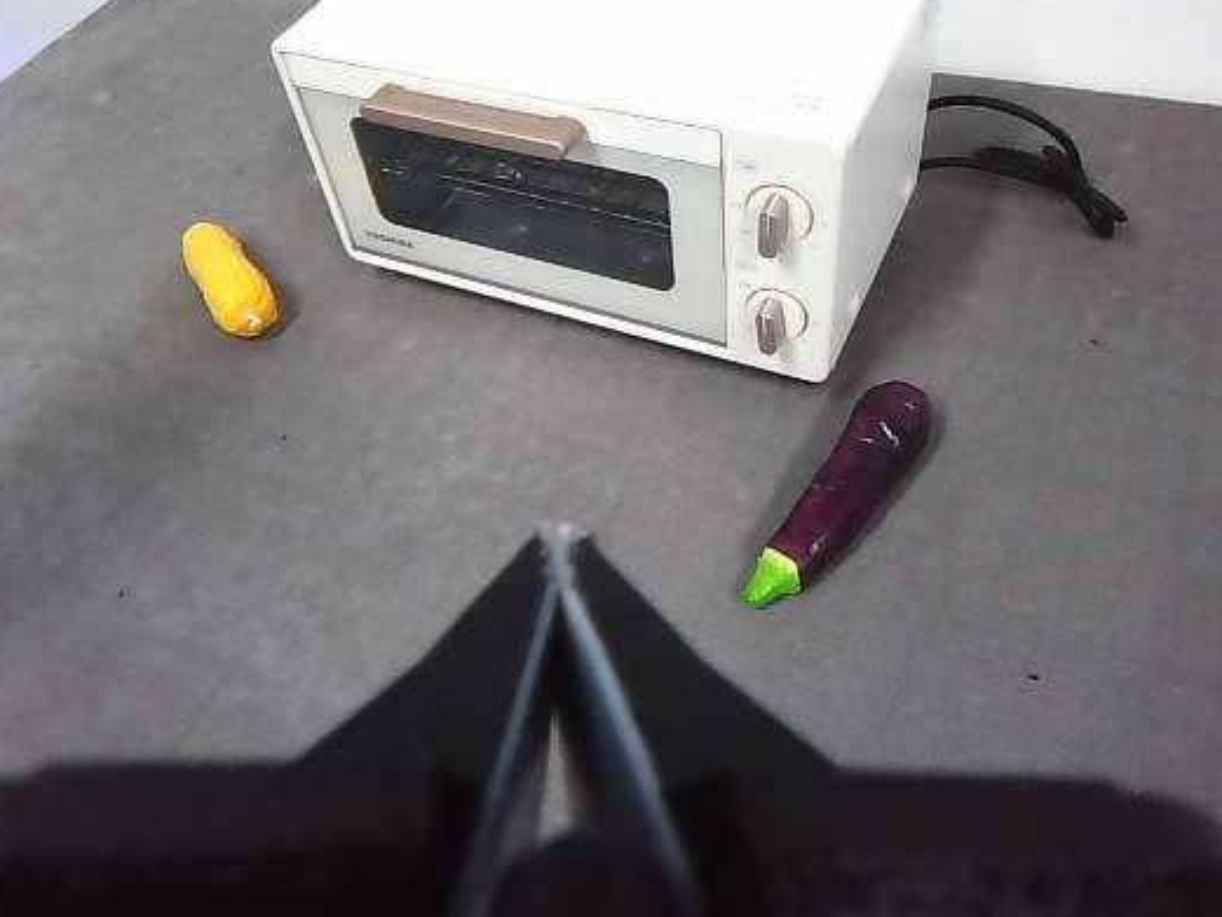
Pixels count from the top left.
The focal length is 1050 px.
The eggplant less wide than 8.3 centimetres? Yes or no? yes
